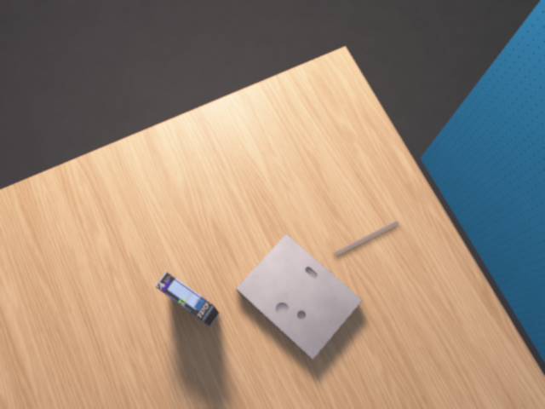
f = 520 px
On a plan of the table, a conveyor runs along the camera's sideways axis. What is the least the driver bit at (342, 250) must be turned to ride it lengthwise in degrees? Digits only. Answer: 27
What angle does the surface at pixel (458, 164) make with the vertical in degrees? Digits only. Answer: 0
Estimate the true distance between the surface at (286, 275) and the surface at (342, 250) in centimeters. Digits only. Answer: 6
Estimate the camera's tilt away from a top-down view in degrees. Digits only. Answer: 17
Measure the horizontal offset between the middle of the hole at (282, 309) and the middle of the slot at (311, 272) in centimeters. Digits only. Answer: 4
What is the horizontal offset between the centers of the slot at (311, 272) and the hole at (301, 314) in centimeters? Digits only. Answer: 4
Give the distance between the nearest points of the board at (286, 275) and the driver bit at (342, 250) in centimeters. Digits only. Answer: 2
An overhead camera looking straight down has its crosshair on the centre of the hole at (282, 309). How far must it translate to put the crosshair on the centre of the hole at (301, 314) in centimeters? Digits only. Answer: 2
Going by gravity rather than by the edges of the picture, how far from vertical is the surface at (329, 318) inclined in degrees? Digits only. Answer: 90
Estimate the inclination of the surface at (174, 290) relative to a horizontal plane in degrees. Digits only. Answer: 0
